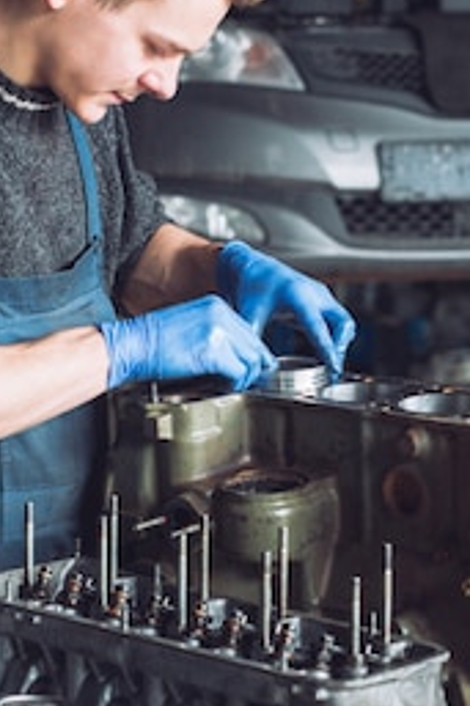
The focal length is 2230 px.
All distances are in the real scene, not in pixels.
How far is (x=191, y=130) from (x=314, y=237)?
363 mm

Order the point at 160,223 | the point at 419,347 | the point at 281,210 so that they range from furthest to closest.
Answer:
the point at 419,347 > the point at 281,210 > the point at 160,223

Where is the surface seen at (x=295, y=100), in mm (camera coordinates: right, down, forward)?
(136, -567, 5002)

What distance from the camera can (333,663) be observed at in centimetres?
187

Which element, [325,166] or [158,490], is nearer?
[158,490]

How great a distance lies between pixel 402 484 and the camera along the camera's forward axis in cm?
215

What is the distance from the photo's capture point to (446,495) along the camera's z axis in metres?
2.10

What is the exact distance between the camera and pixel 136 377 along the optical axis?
2.19 m

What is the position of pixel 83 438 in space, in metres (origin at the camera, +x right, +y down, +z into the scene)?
(-0.16, 0.09, 2.38)

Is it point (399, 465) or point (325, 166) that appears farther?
point (325, 166)

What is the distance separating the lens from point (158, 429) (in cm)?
226

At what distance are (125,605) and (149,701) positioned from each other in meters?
0.11

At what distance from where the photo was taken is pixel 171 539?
7.39ft

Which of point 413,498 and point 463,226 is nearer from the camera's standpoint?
point 413,498

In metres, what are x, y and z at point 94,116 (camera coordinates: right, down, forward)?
(-0.15, -0.25, 2.32)

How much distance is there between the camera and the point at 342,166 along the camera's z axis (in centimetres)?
498

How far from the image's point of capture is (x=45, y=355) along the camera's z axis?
213cm

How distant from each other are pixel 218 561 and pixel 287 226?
2.76 meters

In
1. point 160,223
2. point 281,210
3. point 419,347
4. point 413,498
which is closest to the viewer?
point 413,498

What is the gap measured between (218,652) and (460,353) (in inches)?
175

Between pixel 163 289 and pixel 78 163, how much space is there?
0.93ft

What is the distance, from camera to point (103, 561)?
211cm

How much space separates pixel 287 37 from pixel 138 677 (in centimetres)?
334
